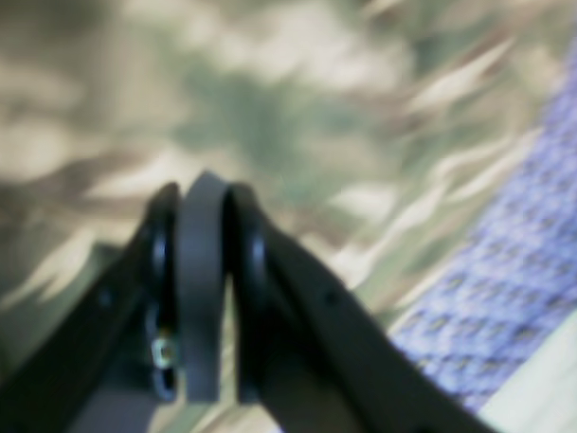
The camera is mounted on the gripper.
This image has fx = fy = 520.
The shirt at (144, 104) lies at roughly 16.4 cm from the camera.
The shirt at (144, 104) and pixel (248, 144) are 4.5 cm apart.
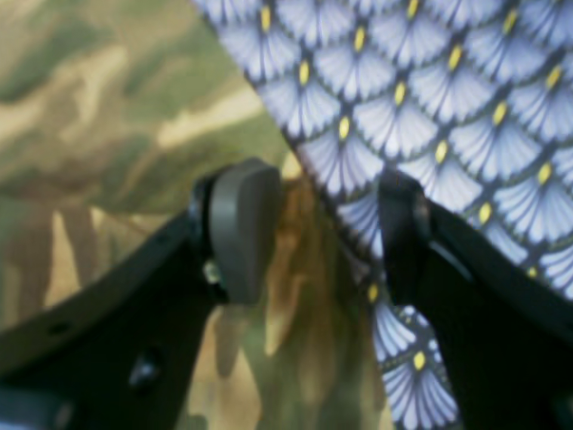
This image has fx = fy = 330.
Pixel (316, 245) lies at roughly 12.1 cm from the camera.
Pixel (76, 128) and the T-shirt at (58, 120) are 0.7 cm apart.
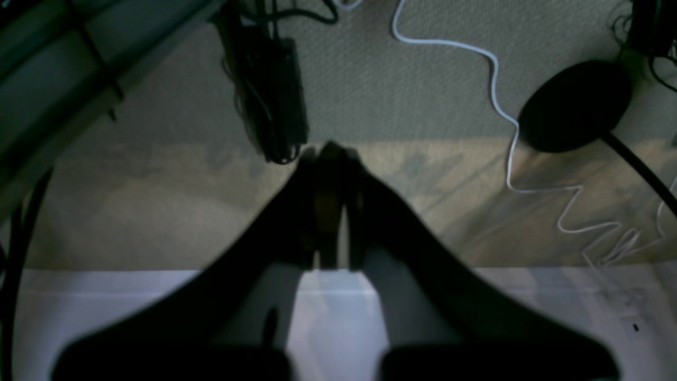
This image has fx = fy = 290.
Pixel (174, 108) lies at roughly 64.5 cm from the camera.
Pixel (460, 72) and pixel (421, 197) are 37.7 cm apart.
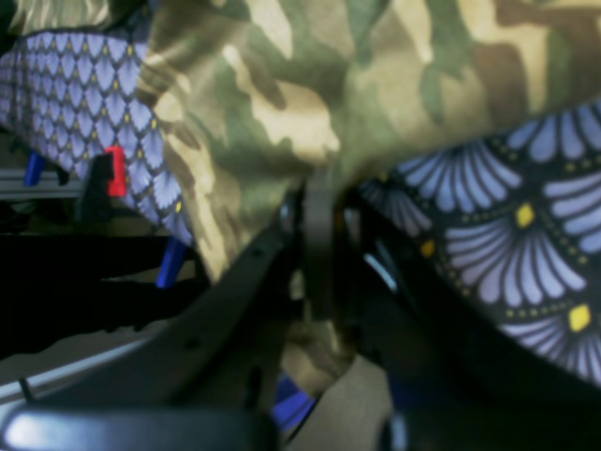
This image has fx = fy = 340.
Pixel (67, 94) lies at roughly 28.2 cm from the camera.
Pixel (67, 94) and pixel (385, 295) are 30.7 cm apart.
